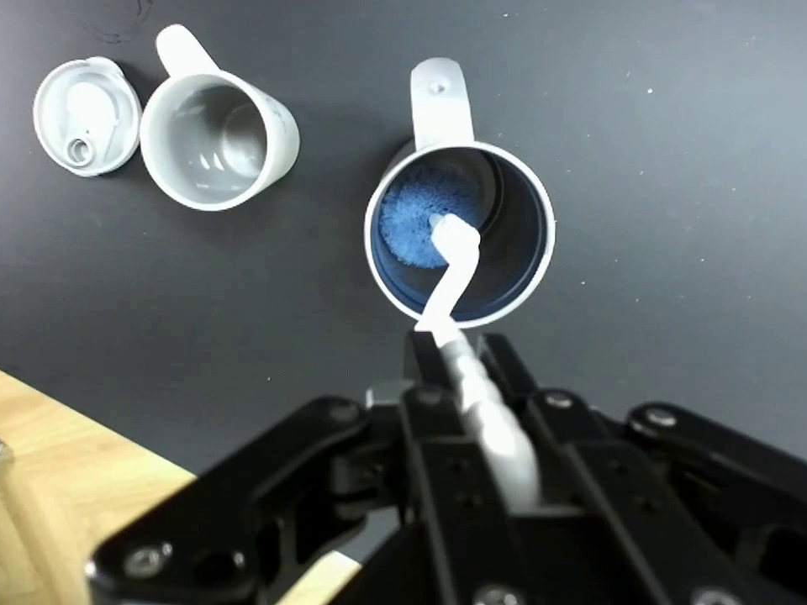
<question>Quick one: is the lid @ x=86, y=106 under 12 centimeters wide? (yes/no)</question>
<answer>Yes</answer>
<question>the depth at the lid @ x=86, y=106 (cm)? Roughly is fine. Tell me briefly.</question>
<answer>Depth: 50 centimeters.</answer>
